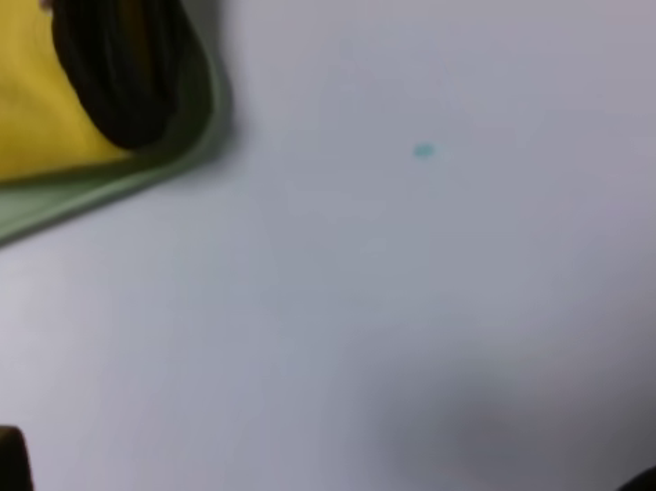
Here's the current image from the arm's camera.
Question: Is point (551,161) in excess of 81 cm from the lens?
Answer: No

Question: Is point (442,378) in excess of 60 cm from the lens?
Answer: No

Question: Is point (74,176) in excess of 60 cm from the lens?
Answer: No

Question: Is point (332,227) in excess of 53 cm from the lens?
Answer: No

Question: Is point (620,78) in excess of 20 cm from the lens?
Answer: Yes

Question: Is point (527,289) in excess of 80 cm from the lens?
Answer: No

